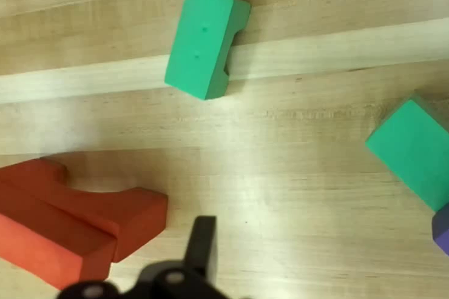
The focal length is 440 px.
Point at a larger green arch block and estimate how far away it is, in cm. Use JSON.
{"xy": [213, 14], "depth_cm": 31.4}
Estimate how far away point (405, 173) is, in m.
0.261
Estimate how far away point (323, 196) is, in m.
0.361
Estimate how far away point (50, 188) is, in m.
0.380
